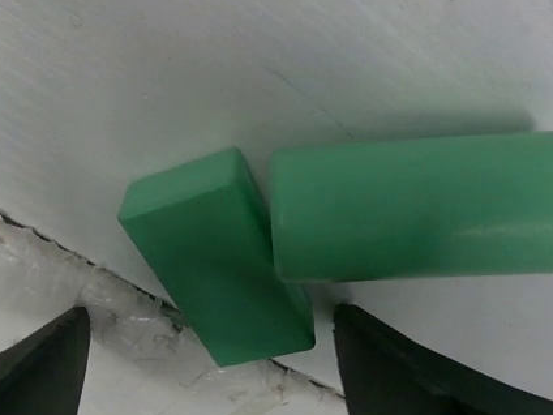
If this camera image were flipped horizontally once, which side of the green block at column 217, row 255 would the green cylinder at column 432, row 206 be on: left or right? left
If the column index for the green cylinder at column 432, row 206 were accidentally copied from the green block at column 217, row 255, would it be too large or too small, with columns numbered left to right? too small
